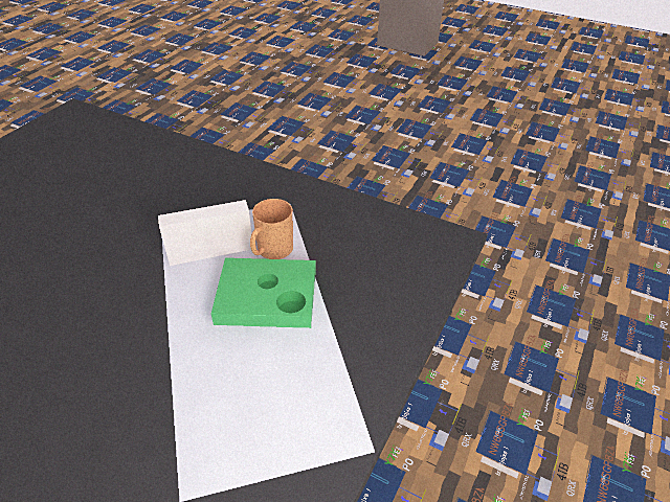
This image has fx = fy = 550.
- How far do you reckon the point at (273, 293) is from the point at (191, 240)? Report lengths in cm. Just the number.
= 20
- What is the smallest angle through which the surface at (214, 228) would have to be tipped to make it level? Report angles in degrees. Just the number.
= 90
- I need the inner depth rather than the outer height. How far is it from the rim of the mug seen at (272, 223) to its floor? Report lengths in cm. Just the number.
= 9
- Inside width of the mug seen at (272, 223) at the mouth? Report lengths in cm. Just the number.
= 7
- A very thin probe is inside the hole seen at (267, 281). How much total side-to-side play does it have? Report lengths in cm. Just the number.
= 4
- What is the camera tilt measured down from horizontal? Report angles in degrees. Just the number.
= 43
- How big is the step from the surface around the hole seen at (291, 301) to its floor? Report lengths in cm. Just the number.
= 3
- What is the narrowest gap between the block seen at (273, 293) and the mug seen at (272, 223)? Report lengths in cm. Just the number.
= 1
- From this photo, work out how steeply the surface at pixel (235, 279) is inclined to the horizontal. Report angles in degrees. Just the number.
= 0
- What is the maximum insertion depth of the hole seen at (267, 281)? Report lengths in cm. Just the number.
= 2
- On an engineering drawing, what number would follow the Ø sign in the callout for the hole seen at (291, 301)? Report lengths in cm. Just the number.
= 5
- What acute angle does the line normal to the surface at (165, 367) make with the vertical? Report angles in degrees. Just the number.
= 1
